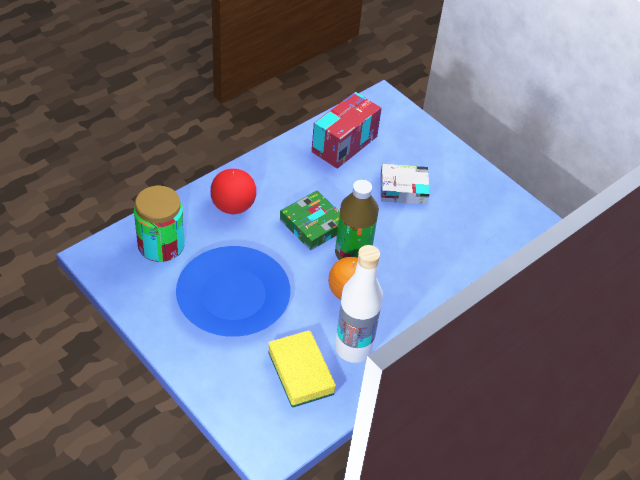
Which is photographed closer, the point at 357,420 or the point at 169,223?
the point at 357,420

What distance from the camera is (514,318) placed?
3.509 feet

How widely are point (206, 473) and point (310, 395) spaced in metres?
1.02

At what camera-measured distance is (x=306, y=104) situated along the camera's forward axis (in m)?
3.28

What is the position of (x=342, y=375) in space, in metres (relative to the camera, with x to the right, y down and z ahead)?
(0.035, 0.209, 1.517)

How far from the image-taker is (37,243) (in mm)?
2821

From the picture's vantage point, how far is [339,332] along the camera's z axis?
4.930 ft

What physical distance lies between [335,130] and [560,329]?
0.67 meters

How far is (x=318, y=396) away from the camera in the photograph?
4.845 feet

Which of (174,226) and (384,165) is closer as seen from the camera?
(174,226)

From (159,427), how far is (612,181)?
127.4 cm

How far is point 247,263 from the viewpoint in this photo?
1.64m

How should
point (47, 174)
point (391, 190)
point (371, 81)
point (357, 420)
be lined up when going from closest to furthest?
point (357, 420) < point (391, 190) < point (47, 174) < point (371, 81)

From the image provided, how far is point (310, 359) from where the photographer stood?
4.916 ft

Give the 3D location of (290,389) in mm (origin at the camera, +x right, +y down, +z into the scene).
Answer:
(-44, 222, 1462)

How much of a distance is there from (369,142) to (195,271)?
0.45 metres

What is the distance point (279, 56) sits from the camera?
3.30 metres

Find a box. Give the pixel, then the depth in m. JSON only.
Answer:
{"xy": [311, 219], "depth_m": 1.685}

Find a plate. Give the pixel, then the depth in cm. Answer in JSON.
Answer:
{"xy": [233, 291], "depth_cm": 160.2}
